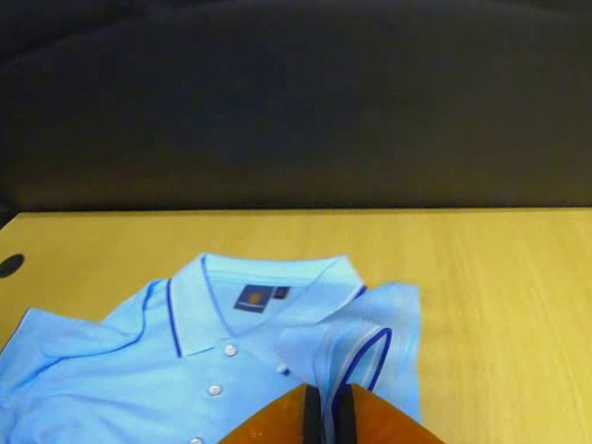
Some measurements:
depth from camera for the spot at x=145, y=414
0.222 meters

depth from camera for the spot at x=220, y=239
0.380 meters

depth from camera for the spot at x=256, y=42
0.261 meters

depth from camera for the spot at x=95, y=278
0.362 meters

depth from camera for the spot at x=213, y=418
0.218 meters

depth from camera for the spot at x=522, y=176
0.309 meters

